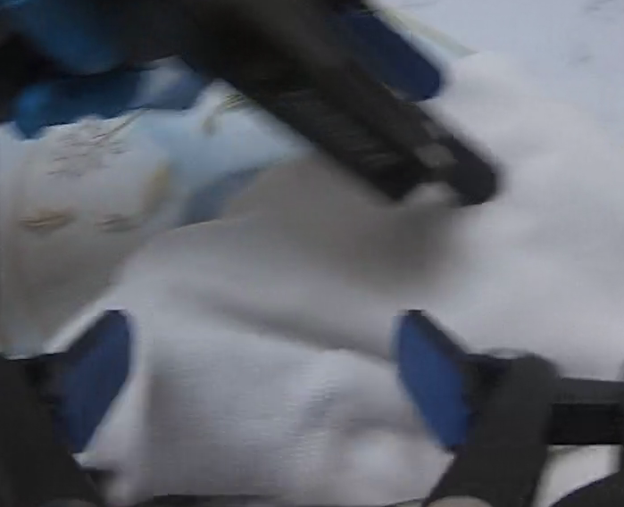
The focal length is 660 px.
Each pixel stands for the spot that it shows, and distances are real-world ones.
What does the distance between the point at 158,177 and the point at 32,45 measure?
0.164 metres

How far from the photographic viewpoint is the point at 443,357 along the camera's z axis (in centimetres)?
11.0

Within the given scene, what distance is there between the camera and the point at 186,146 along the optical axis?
36.0 centimetres

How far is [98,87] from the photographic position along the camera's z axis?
0.206 metres

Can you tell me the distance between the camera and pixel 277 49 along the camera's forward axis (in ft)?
0.566

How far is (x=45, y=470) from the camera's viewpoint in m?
0.066

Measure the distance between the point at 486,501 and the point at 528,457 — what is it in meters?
0.011

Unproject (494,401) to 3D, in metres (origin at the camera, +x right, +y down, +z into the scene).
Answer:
(0.025, 0.020, 0.088)

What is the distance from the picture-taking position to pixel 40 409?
80 mm

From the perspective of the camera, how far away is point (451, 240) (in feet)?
0.807

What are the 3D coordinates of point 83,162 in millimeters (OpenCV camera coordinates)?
(-128, -50, 358)

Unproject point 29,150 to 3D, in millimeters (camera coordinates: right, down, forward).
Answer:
(-166, -58, 367)

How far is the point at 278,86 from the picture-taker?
17.9 cm

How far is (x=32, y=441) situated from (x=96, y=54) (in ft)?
0.464

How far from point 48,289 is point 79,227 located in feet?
0.125

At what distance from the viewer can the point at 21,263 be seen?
0.336 meters
